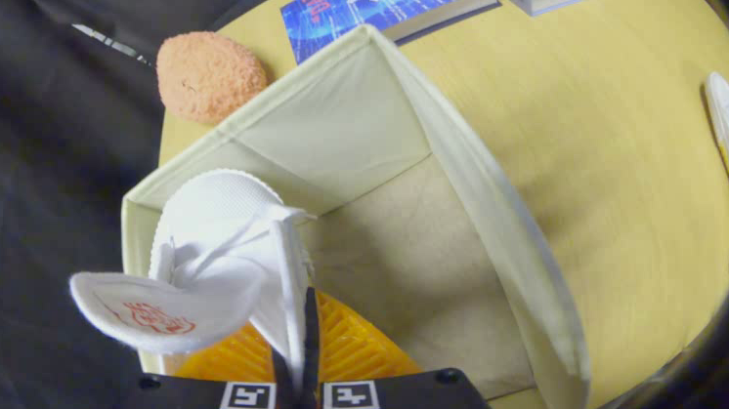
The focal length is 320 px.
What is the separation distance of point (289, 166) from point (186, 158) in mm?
68

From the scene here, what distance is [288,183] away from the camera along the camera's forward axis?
22.0 cm

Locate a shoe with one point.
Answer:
[214,250]

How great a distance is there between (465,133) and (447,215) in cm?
16.0

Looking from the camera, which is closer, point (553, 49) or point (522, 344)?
point (522, 344)

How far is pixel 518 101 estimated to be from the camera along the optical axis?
0.860 feet

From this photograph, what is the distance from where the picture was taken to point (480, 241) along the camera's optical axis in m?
0.245

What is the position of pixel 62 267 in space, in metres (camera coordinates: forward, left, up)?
(0.311, 0.437, -0.129)

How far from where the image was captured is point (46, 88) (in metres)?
0.321

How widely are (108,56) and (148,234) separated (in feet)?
2.009

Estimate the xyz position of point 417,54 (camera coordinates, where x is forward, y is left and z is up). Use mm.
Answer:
(309, -65, 182)

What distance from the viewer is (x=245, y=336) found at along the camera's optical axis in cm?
10.4

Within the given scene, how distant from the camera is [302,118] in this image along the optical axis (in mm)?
166

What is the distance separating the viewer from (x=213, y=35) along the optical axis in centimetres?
32.3

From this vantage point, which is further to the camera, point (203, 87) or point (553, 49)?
point (203, 87)

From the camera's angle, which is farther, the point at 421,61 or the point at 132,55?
the point at 132,55

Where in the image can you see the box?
(507,240)

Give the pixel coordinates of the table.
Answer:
(605, 133)

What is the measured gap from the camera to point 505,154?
0.843 feet

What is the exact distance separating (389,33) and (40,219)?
0.568 metres
